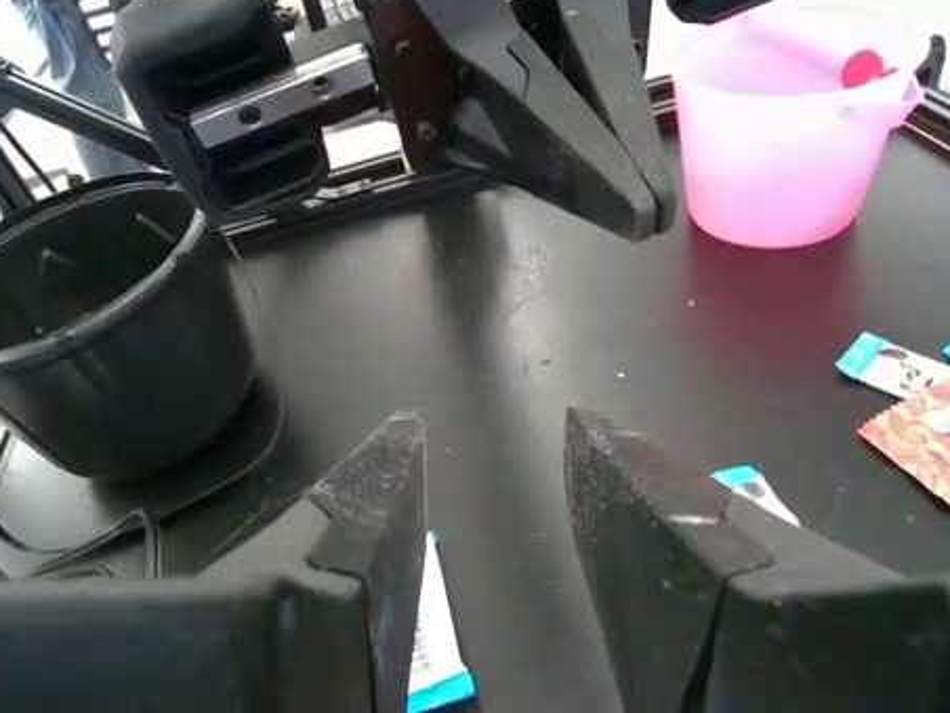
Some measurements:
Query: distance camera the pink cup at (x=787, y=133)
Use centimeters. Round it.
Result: Roughly 40 centimeters from the viewpoint.
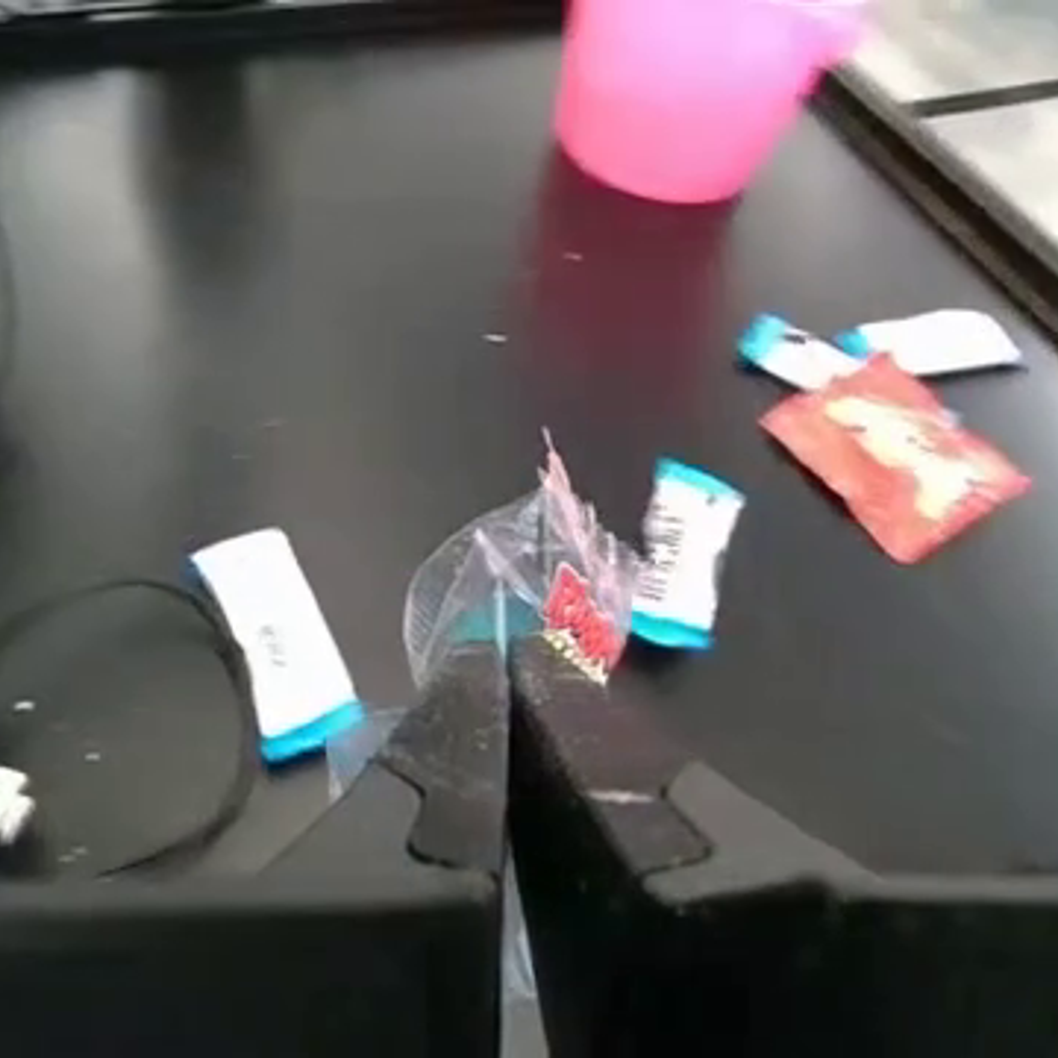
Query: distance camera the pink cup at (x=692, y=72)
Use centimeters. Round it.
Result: Roughly 45 centimeters from the viewpoint.
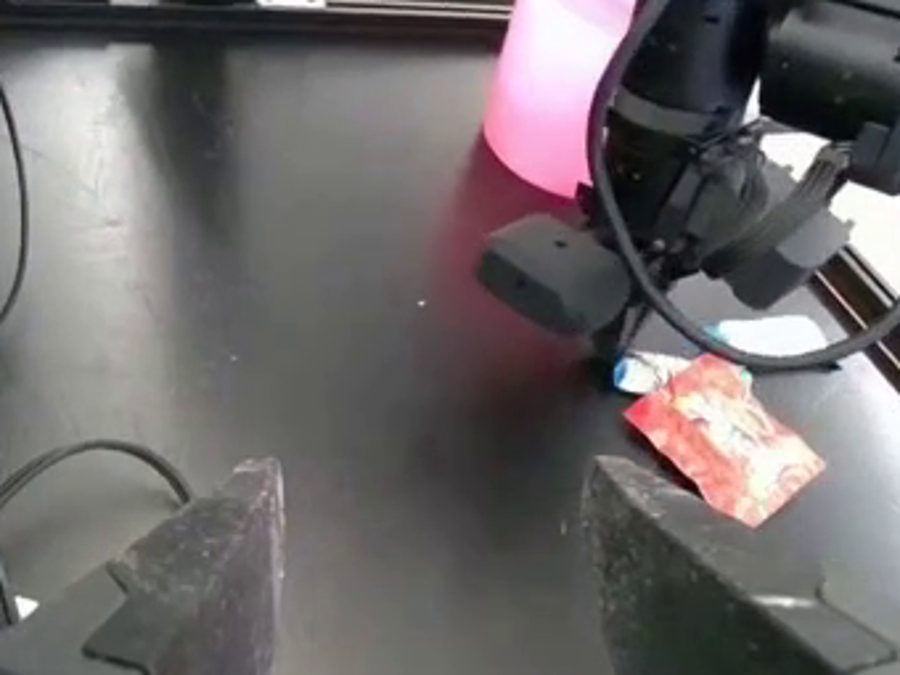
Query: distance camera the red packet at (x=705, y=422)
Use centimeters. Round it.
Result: Roughly 45 centimeters from the viewpoint.
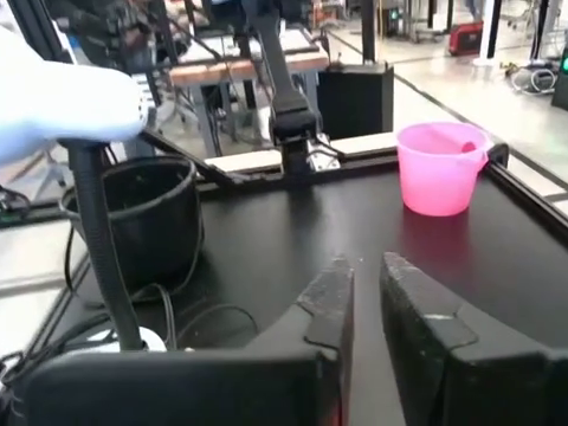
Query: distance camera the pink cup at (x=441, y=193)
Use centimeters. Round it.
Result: Roughly 60 centimeters from the viewpoint.
